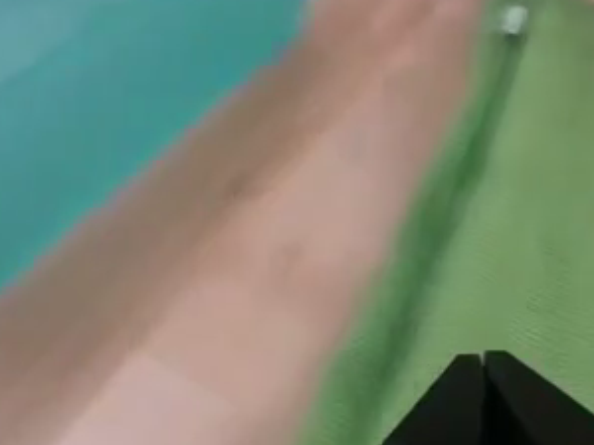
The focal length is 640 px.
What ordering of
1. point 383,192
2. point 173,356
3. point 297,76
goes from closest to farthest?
point 173,356 → point 383,192 → point 297,76

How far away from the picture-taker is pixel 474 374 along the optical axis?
0.294ft

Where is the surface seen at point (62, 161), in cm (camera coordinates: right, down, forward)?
(-7.1, -1.8, 21.8)

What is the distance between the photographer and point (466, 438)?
69 millimetres

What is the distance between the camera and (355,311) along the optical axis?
19.6 centimetres

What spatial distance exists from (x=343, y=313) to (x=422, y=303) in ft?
0.084

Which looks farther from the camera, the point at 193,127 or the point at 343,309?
the point at 193,127

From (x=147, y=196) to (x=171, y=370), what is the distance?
0.194 ft

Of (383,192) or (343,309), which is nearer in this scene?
(343,309)

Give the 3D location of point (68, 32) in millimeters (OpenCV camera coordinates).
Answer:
(-79, -66, 250)

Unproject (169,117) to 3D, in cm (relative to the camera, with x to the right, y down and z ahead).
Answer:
(-4.2, -3.5, 23.2)

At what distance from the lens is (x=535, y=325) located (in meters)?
0.198

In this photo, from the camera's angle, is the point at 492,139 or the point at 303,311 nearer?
the point at 303,311

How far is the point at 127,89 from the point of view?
23.8cm

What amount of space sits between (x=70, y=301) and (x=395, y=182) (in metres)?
0.109

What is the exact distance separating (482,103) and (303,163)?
0.080 meters

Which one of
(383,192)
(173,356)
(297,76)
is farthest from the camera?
(297,76)

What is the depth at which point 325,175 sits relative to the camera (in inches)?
8.85

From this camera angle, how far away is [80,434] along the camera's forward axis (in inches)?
6.73

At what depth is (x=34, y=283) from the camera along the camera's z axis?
0.194 m

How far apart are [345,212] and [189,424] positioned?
0.275 ft

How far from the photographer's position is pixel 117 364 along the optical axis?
18.2cm

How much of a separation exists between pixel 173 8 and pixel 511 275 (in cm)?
16.3
